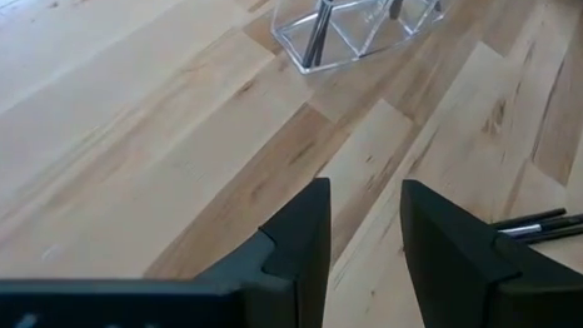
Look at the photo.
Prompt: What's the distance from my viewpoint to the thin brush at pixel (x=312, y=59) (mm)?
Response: Its depth is about 328 mm.

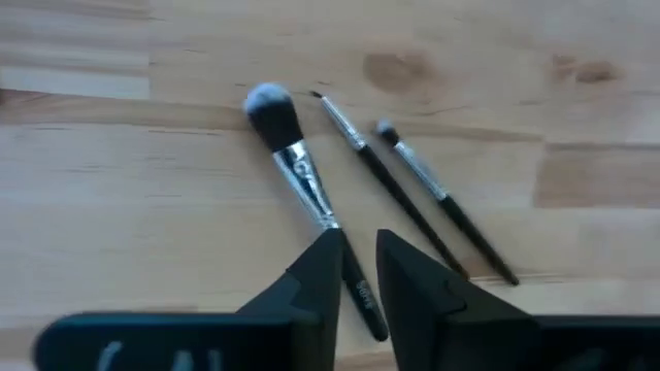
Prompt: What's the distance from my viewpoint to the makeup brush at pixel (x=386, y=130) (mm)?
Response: Its depth is about 163 mm.

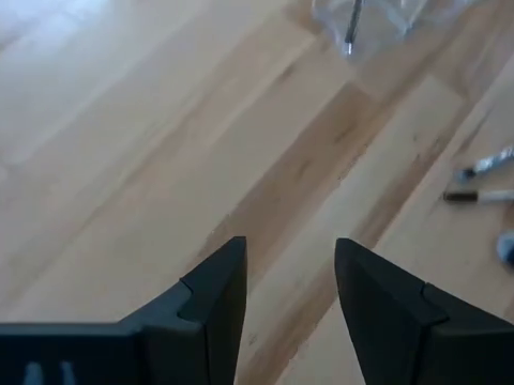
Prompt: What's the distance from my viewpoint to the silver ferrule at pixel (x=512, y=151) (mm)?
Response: Its depth is about 253 mm.

